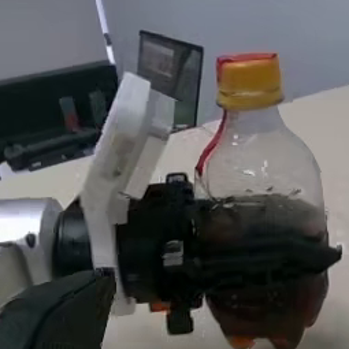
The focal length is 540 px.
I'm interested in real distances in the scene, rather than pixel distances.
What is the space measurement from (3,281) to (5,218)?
0.030m

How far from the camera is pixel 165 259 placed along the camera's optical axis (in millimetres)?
262

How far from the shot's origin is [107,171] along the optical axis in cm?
24.9

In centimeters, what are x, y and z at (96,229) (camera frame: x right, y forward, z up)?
(-3.6, 25.7, -2.6)

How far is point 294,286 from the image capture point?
10.69 inches

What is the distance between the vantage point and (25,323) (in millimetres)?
72

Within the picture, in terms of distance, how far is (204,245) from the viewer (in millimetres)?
266

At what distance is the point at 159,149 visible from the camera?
0.809 feet

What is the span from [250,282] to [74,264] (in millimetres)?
87

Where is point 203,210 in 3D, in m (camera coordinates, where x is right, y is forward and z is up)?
(0.014, 0.272, -0.019)

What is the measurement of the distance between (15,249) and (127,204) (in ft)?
0.182

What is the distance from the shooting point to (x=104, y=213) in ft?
0.834

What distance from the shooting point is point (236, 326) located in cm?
28.3

